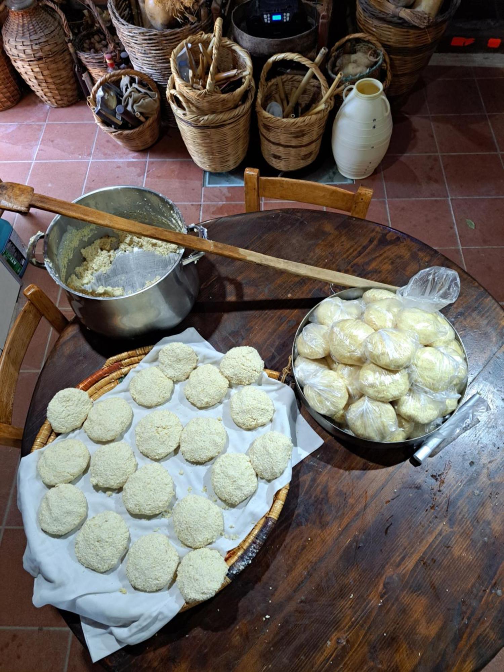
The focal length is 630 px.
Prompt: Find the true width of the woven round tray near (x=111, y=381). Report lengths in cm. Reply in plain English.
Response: The estimated width of the woven round tray near (x=111, y=381) is 46.7 centimetres.

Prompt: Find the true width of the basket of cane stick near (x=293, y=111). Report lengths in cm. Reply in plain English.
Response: The estimated width of the basket of cane stick near (x=293, y=111) is 24.5 centimetres.

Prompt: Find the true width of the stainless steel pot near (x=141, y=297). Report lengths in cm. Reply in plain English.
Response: The estimated width of the stainless steel pot near (x=141, y=297) is 30.1 centimetres.

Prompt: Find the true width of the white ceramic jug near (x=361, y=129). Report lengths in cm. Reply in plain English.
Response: The estimated width of the white ceramic jug near (x=361, y=129) is 19.8 centimetres.

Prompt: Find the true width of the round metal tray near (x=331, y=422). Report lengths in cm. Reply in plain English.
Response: The estimated width of the round metal tray near (x=331, y=422) is 30.2 centimetres.

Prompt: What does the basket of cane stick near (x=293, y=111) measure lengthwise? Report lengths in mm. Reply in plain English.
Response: The longest measurement of the basket of cane stick near (x=293, y=111) is around 393 millimetres.

